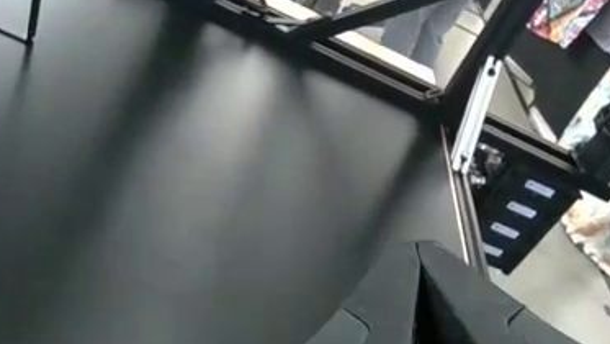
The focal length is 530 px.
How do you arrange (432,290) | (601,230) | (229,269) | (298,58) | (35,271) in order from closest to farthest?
(432,290)
(35,271)
(229,269)
(298,58)
(601,230)

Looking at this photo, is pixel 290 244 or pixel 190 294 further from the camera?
pixel 290 244

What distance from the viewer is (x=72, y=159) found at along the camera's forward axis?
392mm

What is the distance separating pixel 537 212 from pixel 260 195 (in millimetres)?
486

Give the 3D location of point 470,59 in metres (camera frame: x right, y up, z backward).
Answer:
(0.212, 0.144, -0.660)

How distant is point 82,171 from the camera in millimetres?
387

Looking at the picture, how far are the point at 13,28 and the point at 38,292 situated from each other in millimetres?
277

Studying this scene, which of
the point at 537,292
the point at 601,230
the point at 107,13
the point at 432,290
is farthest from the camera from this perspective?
the point at 601,230

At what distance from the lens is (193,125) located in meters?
0.479

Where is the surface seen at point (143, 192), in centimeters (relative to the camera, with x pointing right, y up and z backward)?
(-11.3, -1.5, -39.3)

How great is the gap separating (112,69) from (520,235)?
599mm

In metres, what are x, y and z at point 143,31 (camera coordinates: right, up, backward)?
(-0.163, 0.143, -0.568)

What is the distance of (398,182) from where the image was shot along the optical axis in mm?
541

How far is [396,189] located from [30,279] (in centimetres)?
33.0

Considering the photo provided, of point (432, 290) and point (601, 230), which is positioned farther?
point (601, 230)

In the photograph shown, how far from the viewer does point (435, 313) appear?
0.082m

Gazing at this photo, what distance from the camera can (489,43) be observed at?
2.090 ft

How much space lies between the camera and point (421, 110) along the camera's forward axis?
69.5cm

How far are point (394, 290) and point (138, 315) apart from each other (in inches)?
10.58

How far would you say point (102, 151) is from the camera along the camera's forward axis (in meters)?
0.408

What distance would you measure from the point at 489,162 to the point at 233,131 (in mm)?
411

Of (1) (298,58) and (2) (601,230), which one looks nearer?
(1) (298,58)

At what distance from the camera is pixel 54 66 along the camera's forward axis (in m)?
0.466
